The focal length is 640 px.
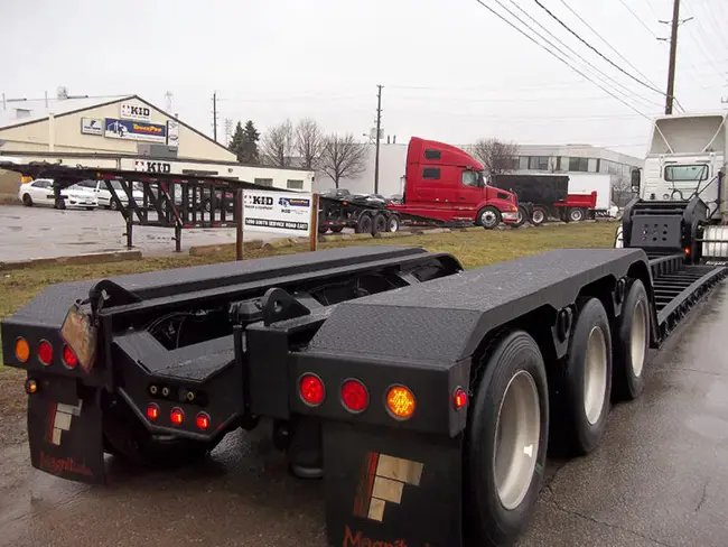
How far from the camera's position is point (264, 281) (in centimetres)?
407

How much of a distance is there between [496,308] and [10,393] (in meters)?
4.02

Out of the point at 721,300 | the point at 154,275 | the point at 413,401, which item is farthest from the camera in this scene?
the point at 721,300

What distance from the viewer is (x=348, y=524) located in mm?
2447

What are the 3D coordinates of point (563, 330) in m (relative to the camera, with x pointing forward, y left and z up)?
(3.56, -1.11, -0.31)

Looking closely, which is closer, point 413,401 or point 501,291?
point 413,401

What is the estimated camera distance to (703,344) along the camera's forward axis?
22.8 ft

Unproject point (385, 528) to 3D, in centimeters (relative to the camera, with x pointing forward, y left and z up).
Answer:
(239, -8, -95)

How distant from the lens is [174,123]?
55.3 meters

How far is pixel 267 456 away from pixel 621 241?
10645 millimetres

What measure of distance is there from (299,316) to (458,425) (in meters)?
0.94

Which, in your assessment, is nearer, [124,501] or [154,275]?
[124,501]

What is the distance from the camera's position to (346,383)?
2.30m

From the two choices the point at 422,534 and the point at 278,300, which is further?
the point at 278,300

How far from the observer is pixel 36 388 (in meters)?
3.21

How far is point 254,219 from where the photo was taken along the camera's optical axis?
11.7 meters

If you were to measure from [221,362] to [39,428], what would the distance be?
1.07m

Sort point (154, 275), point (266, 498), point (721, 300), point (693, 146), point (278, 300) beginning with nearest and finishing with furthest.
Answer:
1. point (278, 300)
2. point (266, 498)
3. point (154, 275)
4. point (721, 300)
5. point (693, 146)

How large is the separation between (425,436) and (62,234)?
1742 centimetres

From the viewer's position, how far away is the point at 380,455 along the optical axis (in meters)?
2.37

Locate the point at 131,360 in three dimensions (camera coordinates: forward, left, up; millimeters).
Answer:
(2955, 1075, -402)

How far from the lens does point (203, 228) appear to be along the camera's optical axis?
13367mm

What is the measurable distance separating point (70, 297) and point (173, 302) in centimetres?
53
